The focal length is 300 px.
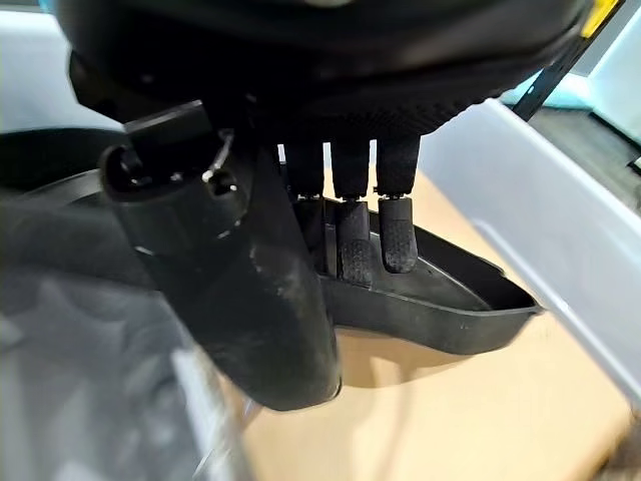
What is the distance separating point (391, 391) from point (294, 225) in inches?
5.56

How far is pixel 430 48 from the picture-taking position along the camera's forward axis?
0.146 feet

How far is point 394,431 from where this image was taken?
16.4 centimetres

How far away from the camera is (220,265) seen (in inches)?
2.44

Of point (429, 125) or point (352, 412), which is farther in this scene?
point (352, 412)

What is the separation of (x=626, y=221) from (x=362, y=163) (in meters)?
0.284

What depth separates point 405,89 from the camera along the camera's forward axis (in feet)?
0.169

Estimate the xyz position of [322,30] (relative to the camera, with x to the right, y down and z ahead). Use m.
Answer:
(0.000, -0.033, 0.045)

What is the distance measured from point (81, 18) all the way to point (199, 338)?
6.4cm

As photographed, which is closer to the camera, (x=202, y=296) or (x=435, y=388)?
(x=202, y=296)

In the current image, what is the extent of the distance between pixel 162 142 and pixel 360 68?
3.7 cm

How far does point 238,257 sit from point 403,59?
4.5cm

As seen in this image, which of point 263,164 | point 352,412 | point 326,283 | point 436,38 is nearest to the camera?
point 436,38

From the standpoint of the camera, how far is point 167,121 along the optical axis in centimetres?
5.3

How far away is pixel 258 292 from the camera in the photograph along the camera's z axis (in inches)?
2.63

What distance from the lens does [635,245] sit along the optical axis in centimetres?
25.8

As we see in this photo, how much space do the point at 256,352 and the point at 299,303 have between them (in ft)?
0.060

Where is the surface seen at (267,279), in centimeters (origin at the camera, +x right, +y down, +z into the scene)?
(-1.1, 0.6, 6.6)

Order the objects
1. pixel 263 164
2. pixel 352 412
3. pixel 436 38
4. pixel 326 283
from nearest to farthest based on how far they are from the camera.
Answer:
pixel 436 38
pixel 263 164
pixel 326 283
pixel 352 412

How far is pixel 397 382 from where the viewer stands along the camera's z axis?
0.585 ft

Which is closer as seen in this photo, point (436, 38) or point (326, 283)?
point (436, 38)

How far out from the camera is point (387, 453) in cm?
15.8

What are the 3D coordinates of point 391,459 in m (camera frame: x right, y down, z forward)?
(0.037, 0.108, 0.157)
